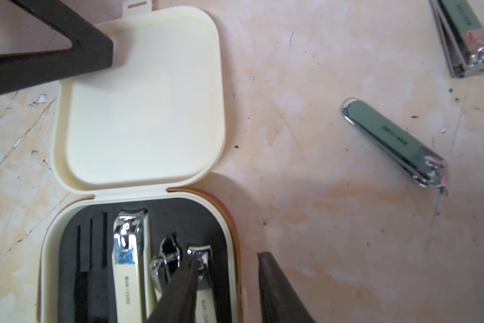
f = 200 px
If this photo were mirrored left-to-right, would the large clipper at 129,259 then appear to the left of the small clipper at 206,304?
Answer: No.
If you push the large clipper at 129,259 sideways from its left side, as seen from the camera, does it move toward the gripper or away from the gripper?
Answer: Toward the gripper.
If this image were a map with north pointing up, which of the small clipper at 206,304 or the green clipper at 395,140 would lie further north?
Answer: The green clipper.
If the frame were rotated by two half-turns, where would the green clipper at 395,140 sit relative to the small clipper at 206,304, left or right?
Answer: Right.
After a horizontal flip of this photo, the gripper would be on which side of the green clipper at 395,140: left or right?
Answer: Right.
